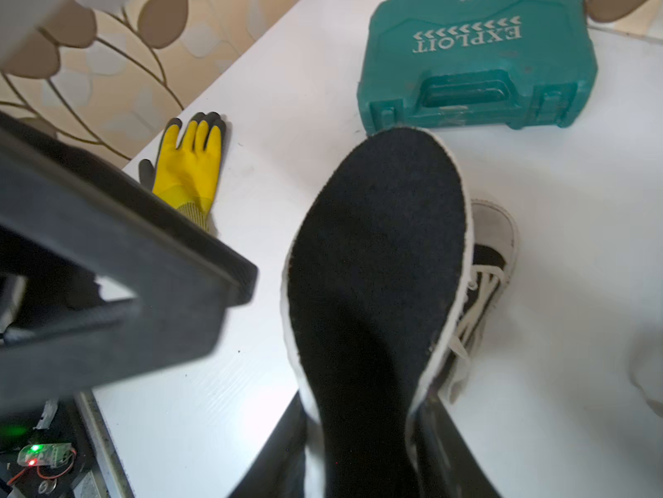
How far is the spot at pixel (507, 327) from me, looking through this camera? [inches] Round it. 9 inches.
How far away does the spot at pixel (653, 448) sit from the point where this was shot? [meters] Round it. 0.18 meters.
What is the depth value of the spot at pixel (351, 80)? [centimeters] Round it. 42 centimeters.
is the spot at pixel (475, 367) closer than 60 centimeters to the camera Yep.
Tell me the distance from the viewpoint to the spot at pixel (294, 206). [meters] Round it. 0.35 meters.
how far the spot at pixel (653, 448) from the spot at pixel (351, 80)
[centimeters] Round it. 48 centimeters.
